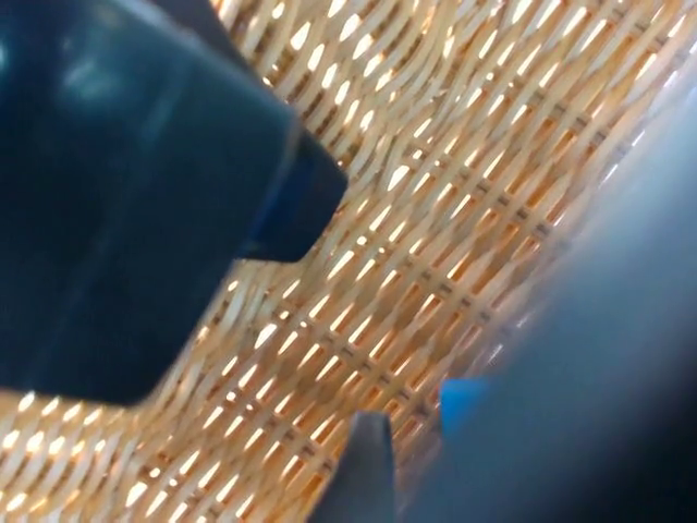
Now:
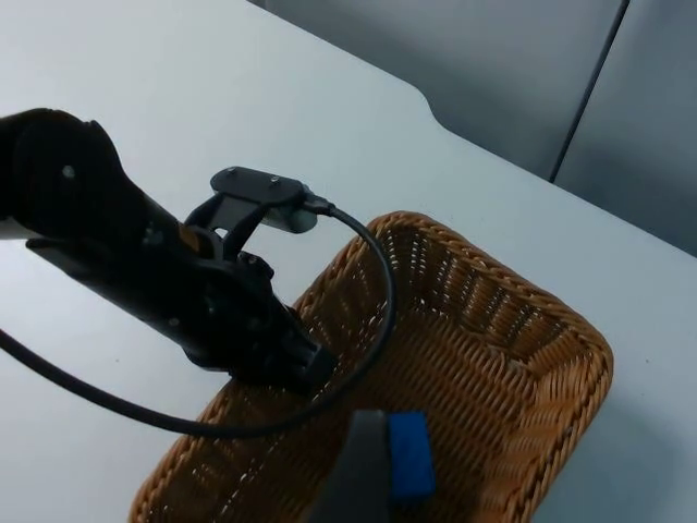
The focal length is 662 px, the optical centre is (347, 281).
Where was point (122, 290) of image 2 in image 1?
moved
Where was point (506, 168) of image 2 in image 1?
out of view
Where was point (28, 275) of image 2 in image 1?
out of view
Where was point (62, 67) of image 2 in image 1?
out of view
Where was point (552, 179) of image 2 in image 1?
out of view
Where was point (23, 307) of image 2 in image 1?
out of view
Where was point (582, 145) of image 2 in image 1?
out of view
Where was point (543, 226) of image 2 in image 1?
out of view
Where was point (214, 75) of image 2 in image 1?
out of view
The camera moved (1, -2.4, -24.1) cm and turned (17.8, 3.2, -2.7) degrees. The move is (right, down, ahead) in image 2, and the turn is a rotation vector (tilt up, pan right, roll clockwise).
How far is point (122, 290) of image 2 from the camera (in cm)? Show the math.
Match in image 1: it moved, so can't triangulate
Depth ≈ 30.3 cm
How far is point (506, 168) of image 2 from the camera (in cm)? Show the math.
Match in image 1: out of view, so can't triangulate
Depth ≈ 58.6 cm
